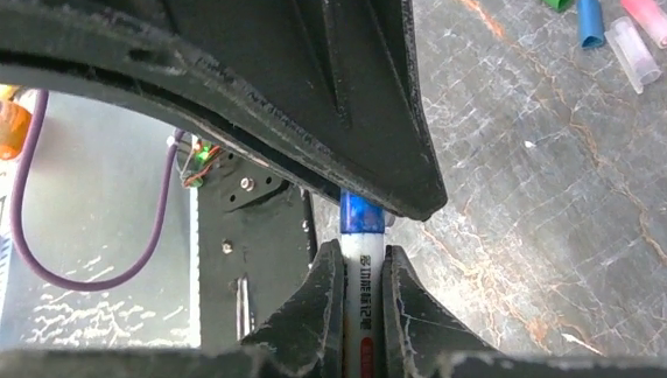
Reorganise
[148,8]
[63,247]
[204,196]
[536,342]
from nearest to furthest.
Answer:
[148,8]
[536,342]
[204,196]
[63,247]

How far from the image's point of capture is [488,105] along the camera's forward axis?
312 millimetres

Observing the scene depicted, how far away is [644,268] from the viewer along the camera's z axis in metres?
0.233

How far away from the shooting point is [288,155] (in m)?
0.115

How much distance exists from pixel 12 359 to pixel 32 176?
0.743 metres

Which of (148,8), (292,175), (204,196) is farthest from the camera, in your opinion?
(204,196)

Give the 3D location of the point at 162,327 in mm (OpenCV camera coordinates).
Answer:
(-143, 117, 435)

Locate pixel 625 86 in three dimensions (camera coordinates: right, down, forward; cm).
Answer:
(16.0, -5.6, 26.3)

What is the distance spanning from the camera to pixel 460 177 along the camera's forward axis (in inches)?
12.17

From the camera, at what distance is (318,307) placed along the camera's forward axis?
0.315 ft

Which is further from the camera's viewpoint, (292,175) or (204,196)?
(204,196)

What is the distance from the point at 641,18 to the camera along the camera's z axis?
0.260 m

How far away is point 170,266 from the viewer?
0.452 meters

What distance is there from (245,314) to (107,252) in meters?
0.215

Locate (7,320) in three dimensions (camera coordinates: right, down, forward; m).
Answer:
(-0.375, 0.152, 0.607)

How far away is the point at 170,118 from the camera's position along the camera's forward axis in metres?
0.115

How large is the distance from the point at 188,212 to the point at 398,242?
0.219 meters

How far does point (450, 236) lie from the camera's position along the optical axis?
302mm

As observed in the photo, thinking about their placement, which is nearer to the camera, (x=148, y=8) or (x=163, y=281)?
(x=148, y=8)

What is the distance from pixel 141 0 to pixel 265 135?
3.5cm

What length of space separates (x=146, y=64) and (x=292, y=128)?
0.032m

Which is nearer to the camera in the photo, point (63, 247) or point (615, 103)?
point (615, 103)

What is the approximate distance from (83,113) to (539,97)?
0.559 m
